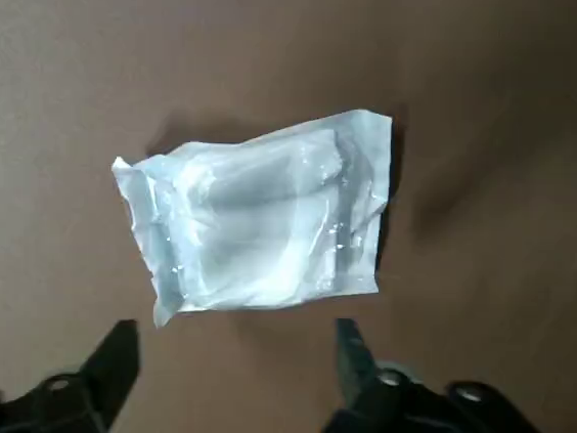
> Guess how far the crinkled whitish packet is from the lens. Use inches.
It's roughly 6.6 in from the lens.
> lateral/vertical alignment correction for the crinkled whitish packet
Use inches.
Roughly 0.3 in right and 1.6 in up.
